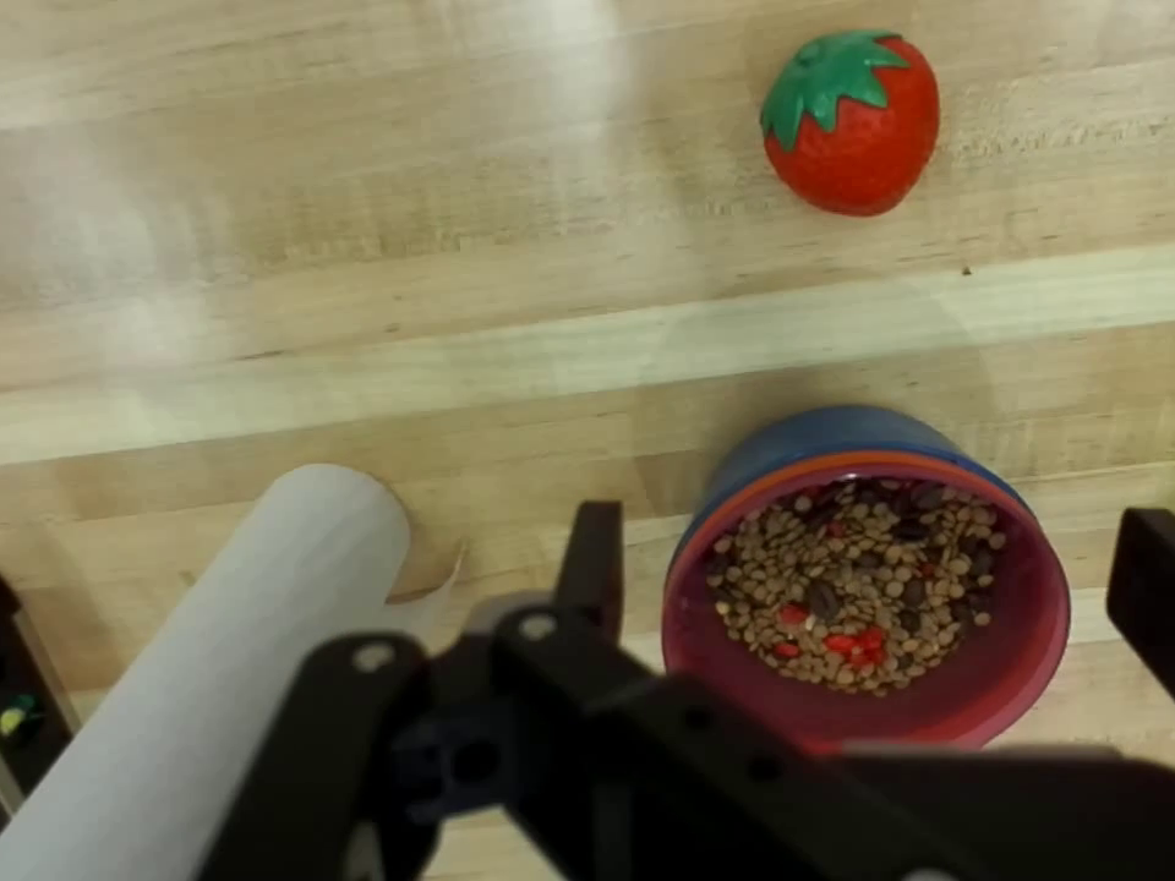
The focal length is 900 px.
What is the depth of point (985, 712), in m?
0.272
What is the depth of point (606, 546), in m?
0.136
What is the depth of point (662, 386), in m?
0.294
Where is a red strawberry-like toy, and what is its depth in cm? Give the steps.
Position in the image: (858, 129)
Edge pixels: (760, 122), (939, 122)
Size in the image = 939 - 760 = 179 px
Physical size: about 4.3 cm
Depth = focal length * physical size / size in the image = 900 * 4.3 / 179 = 21.6 cm
